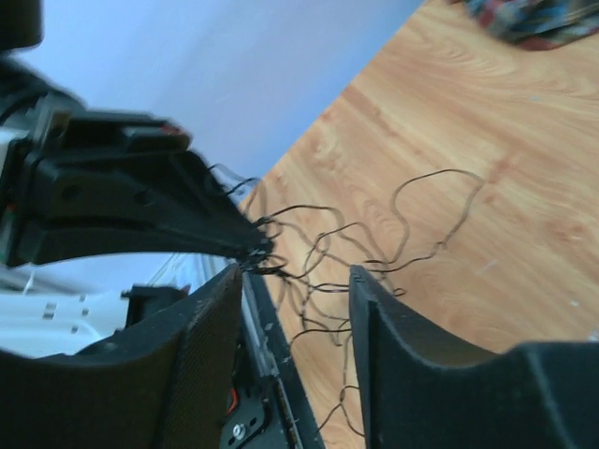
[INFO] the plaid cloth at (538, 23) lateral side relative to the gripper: right
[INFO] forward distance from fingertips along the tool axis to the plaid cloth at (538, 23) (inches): 12.7
